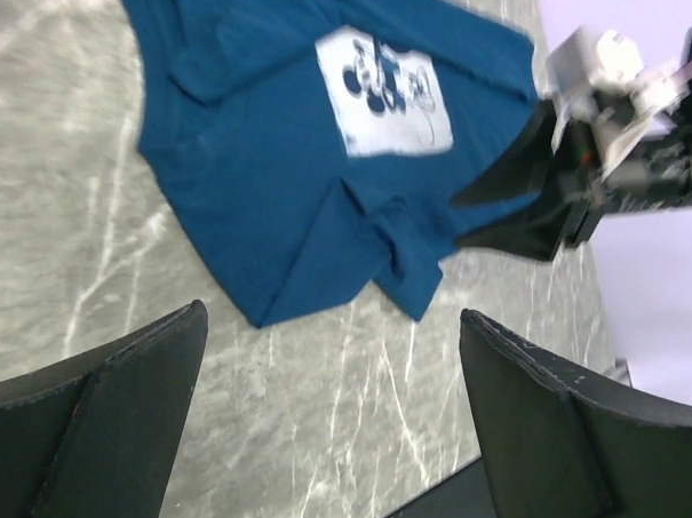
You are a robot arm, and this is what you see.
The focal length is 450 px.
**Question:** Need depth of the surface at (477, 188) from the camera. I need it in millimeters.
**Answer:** 375 mm

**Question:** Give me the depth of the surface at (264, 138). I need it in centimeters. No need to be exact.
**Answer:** 37 cm

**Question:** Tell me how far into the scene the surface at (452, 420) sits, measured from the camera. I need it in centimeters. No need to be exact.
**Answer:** 46 cm

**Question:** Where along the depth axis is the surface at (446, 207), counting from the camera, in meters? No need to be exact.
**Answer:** 0.51 m

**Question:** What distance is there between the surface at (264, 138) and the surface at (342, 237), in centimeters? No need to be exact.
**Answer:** 11 cm

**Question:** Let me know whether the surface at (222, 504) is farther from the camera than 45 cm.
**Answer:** no

